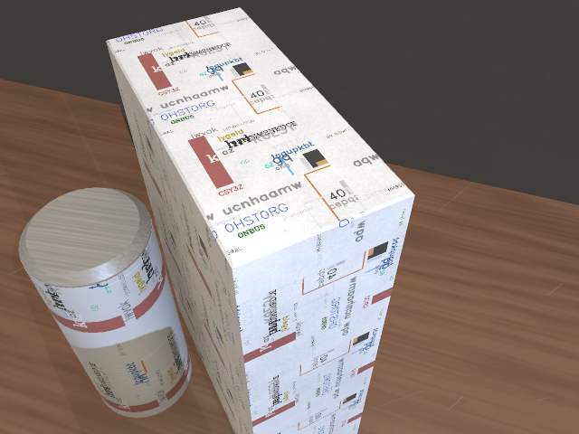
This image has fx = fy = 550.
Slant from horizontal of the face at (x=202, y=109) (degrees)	0°
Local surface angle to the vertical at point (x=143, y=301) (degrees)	0°
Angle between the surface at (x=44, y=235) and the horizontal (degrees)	0°
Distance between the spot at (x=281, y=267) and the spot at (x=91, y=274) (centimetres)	9.5 cm
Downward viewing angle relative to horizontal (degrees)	48°
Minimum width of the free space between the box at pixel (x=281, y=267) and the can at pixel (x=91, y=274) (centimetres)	0.6 cm
